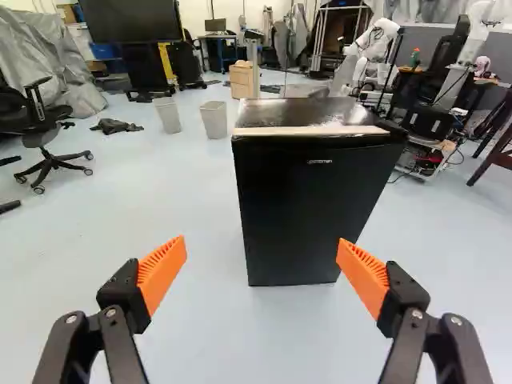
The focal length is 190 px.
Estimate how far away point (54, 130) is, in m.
1.488
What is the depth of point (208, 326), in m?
0.842
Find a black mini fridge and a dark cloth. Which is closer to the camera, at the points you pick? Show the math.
Black mini fridge: pixel (308, 204), depth ≈ 63.1 cm
Dark cloth: pixel (117, 126), depth ≈ 251.7 cm
Compare the depths: 63.1 < 251.7
Closer: black mini fridge
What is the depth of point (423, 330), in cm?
9.6
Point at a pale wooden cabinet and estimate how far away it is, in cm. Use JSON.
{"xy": [242, 81], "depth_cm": 336.9}
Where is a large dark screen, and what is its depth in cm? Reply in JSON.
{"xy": [131, 21], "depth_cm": 280.4}
